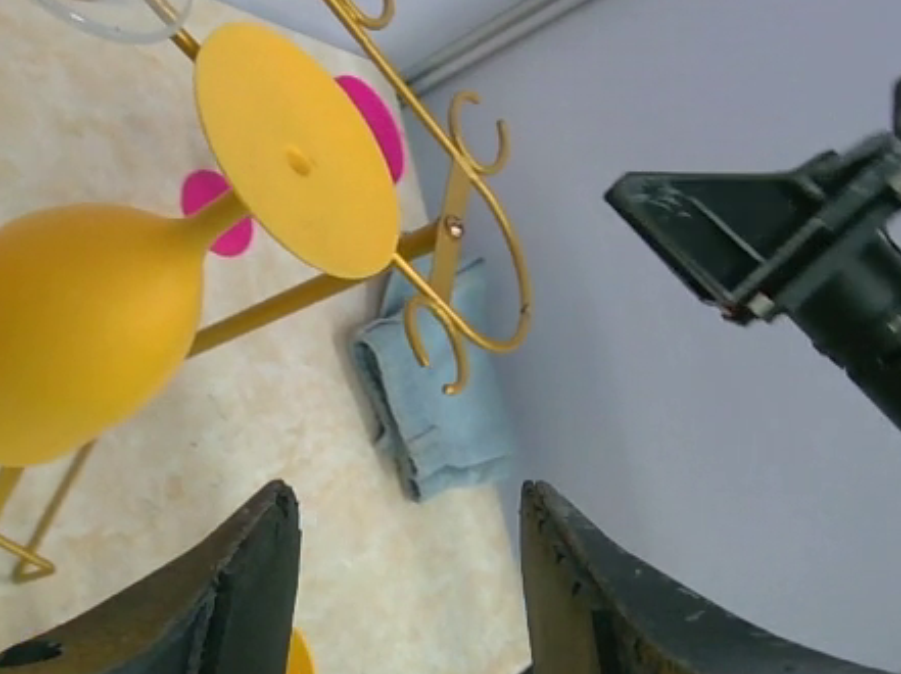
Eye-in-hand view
<question>how far ahead along the gripper direction is the rack at (448, 246)
Roughly is fine. Write numbers in words.</question>
<answer>fifteen centimetres</answer>
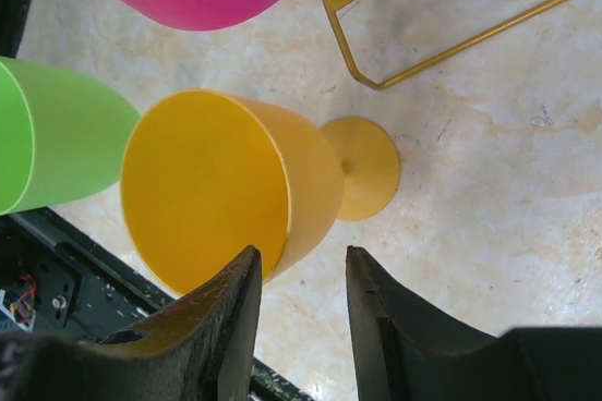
<question>how far ahead along the gripper direction is the gold rack at (480, 36)
Roughly is fine. Write numbers in words.</question>
<answer>seventeen centimetres</answer>
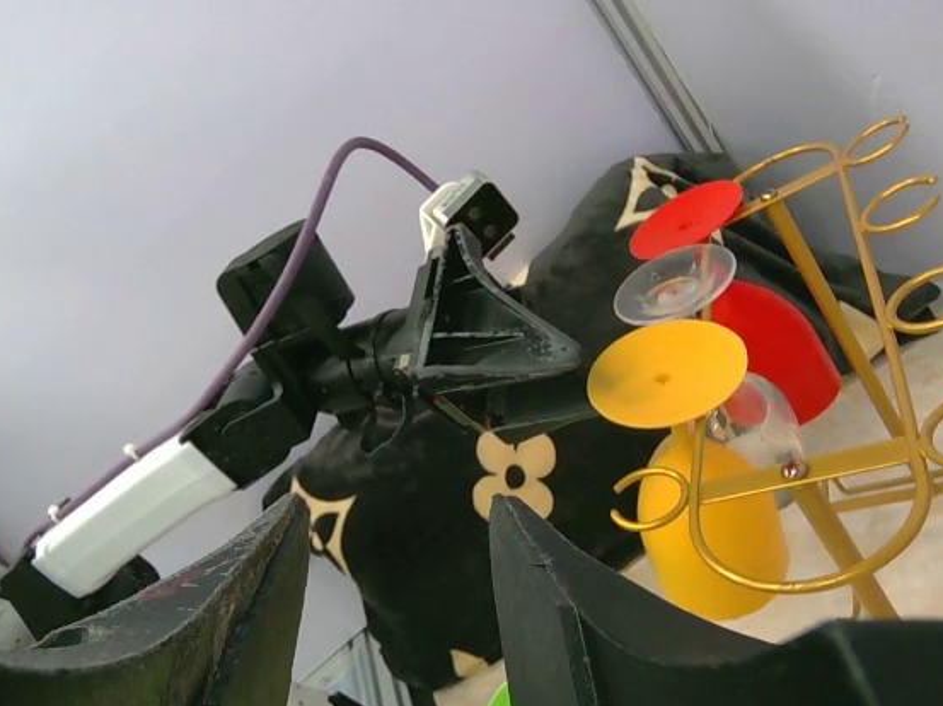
<question>how far ahead along the gripper direction is the rack at (829, 462)
Roughly is fine. Write numbers in words.</question>
<answer>six centimetres</answer>
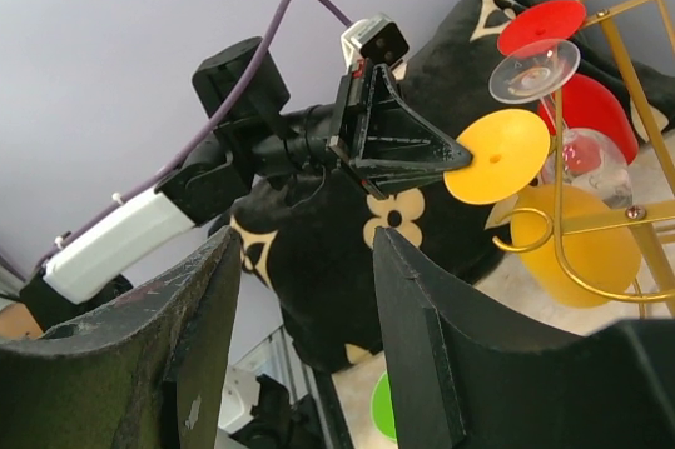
<question>how far ahead along the gripper direction is the rack at (648, 214)
Roughly is fine. Write numbers in words.</question>
<answer>six centimetres</answer>
